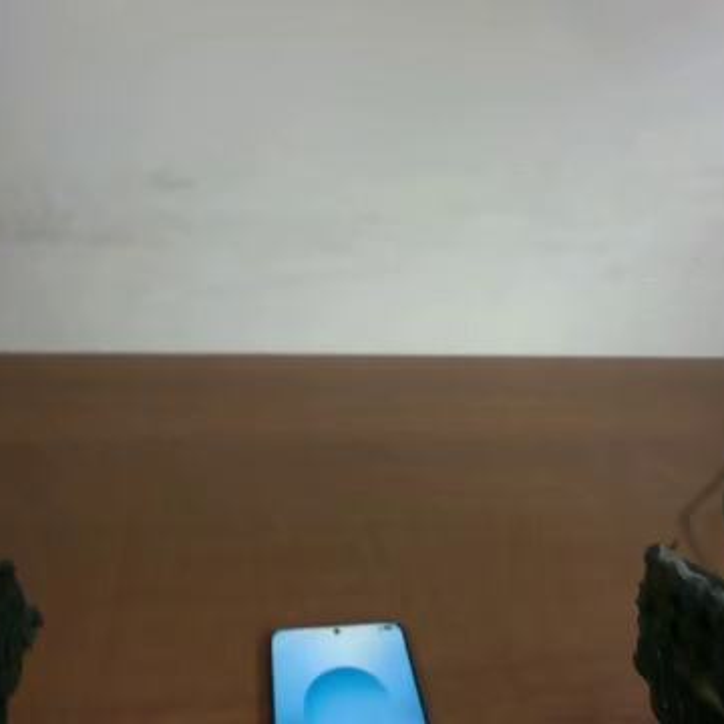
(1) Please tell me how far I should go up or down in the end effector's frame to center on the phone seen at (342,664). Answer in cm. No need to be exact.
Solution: 22 centimeters down
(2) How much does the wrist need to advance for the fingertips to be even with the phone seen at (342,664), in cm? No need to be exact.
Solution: 17 centimeters
